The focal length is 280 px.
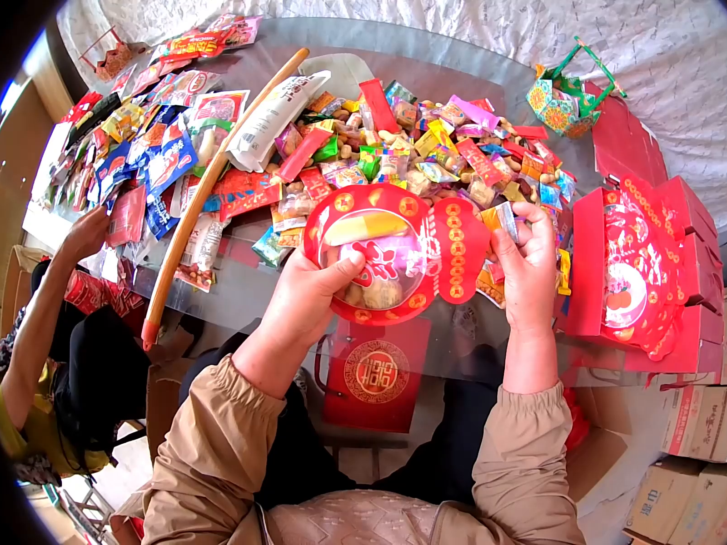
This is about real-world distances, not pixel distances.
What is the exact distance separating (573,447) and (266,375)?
36.51 inches

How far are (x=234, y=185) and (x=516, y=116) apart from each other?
842 millimetres

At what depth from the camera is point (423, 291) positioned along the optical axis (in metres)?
0.296

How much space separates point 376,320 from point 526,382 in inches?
7.49

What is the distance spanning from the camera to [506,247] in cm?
25.7

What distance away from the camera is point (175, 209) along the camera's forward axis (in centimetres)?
38.0

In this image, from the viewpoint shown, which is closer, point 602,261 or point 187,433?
point 187,433

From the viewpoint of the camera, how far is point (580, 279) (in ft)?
1.203

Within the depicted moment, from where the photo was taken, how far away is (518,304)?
253 mm

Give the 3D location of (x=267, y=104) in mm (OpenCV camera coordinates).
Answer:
(-158, -264, 366)

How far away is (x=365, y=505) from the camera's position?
0.277 metres

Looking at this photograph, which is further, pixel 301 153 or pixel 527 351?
pixel 301 153

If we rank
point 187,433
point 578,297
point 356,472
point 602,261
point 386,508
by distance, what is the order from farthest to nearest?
1. point 356,472
2. point 578,297
3. point 602,261
4. point 386,508
5. point 187,433

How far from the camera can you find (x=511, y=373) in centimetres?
28.6

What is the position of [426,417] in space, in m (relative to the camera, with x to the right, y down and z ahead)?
(0.196, 0.474, 0.812)

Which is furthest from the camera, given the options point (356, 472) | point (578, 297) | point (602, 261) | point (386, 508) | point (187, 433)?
point (356, 472)

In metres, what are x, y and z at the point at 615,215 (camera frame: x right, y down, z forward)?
(0.448, -0.107, 0.343)

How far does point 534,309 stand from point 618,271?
0.271m

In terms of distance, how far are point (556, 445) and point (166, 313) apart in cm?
123.1

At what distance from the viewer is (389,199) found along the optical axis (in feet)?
0.873

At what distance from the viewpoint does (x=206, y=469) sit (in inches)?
8.01

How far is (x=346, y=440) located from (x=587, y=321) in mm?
731
